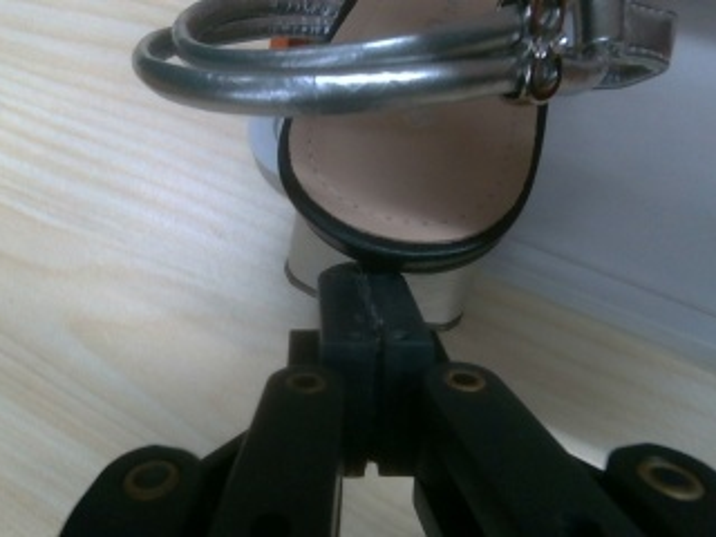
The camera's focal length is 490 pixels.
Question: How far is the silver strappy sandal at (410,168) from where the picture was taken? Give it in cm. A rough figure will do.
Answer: Somewhere near 11 centimetres.

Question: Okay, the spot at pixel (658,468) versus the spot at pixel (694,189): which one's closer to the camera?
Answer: The spot at pixel (658,468), it seems.

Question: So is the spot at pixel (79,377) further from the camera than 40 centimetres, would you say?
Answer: nope

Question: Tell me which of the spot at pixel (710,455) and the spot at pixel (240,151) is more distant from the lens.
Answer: The spot at pixel (240,151) is deeper.

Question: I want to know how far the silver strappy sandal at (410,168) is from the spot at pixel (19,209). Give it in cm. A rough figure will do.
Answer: roughly 15 centimetres

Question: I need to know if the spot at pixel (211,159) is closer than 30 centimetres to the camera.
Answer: yep

